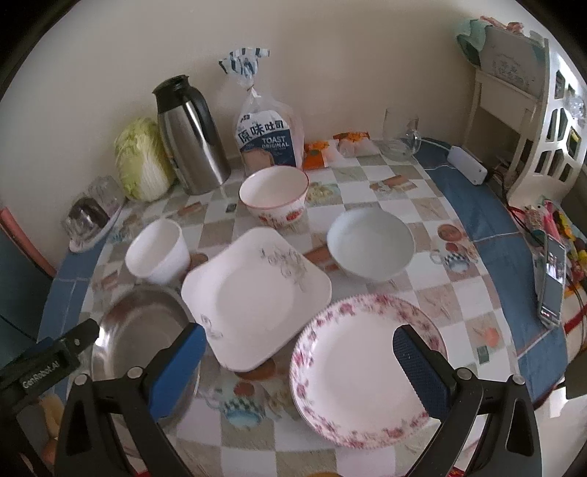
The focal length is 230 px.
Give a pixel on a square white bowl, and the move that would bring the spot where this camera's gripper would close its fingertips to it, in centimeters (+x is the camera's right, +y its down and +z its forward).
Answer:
[158,253], offset (-26.5, -4.6, 24.0)

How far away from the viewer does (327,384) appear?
0.223m

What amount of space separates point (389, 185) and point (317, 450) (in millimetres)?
457

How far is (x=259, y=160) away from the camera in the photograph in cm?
43.8

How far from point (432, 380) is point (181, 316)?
307 mm

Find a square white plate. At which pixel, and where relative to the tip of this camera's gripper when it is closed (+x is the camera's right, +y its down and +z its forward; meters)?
[257, 294], offset (-0.056, 0.012, 0.173)

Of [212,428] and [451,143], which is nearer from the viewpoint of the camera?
[212,428]

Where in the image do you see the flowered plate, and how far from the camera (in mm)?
[363, 367], 230 mm

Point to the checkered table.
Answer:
[422, 206]

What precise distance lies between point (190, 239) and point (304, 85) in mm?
437

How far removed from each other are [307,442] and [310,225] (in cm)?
31.7

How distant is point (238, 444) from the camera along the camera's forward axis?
7.45 inches

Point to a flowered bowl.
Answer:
(275, 198)

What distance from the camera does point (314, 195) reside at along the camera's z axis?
16.23 inches

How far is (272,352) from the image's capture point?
23.1 centimetres

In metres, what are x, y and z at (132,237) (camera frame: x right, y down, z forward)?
(-0.383, -0.049, 0.420)

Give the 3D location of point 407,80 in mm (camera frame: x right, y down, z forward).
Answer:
(283, -459, 390)

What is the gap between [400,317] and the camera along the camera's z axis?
250 millimetres

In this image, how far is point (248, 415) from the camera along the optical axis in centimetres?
21.2

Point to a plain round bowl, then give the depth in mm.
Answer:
(371, 246), 302 mm

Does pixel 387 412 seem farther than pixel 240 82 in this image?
No

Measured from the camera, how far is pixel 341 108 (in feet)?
1.550
